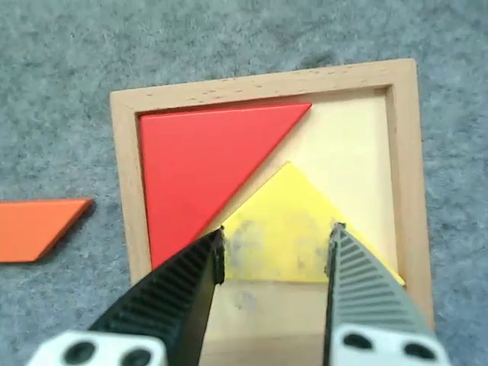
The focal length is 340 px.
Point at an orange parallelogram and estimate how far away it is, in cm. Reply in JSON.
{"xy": [34, 227], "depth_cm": 14.3}
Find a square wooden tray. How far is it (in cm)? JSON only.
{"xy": [126, 200], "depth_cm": 14.3}
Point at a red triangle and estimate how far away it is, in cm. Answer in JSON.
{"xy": [199, 156], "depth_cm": 14.0}
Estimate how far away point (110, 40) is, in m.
0.149
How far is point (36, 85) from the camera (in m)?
0.151
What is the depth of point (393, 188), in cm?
14.4
